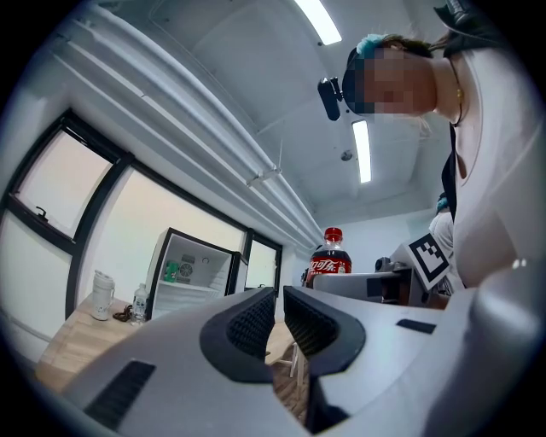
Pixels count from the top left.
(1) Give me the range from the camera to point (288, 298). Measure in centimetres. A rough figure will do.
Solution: Maybe 10 cm.
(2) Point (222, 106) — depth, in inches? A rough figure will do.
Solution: It's 27 in away.
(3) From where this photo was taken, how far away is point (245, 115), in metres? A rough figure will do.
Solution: That's 1.66 m.
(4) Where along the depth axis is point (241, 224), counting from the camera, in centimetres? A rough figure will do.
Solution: Somewhere near 181 cm.
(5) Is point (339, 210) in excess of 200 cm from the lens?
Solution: Yes
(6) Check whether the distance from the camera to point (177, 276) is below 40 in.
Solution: Yes
